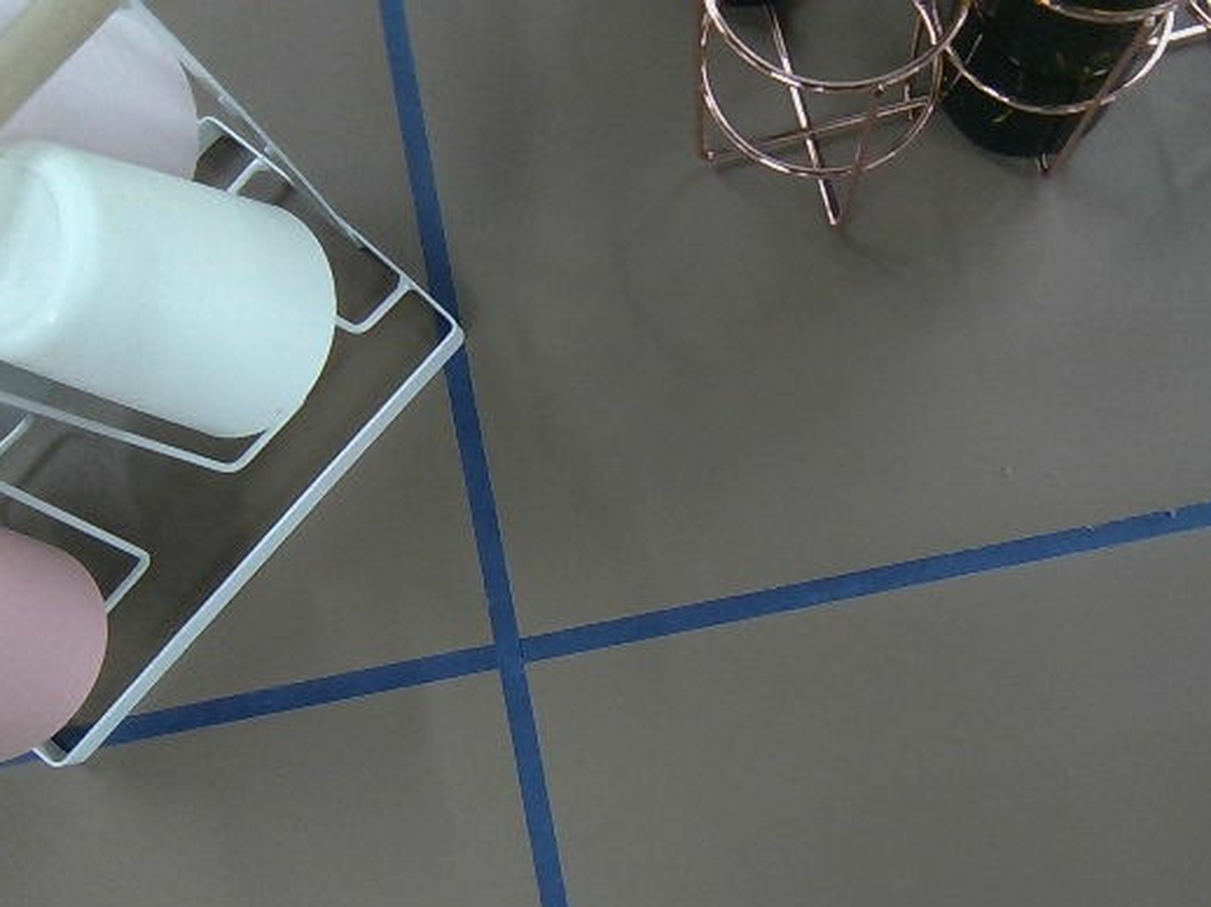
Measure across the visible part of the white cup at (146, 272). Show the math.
True size ≈ 6.4 cm
Endpoints: (109, 399), (175, 177)
Apparent size = √((175 − 109)² + (399 − 177)²) = 232 px
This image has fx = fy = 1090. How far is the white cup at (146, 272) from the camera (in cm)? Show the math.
Depth = focal length × true size ÷ apparent size = 1090 × 6.4 ÷ 232 = 30.1 cm
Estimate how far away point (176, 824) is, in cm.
41.6
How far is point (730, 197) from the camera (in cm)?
43.9
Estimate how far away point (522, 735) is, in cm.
42.1
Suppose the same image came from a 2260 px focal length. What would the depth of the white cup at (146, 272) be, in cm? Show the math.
Depth = focal length × true size ÷ apparent size = 2260 × 6.4 ÷ 232 = 62.3 cm
